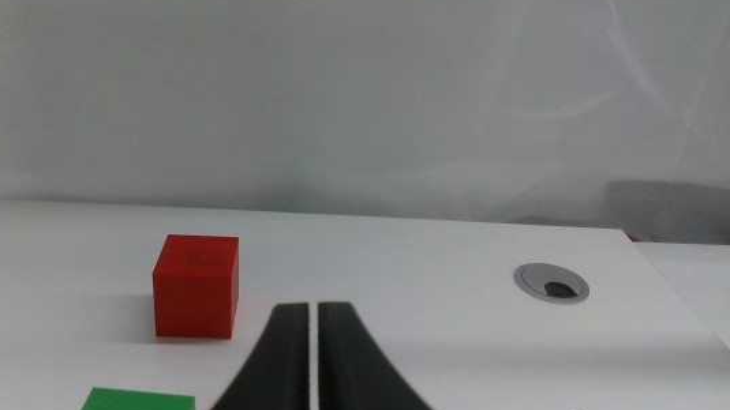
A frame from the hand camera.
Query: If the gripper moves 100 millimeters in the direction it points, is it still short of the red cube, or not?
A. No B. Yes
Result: B. Yes
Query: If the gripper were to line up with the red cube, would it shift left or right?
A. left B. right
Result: A. left
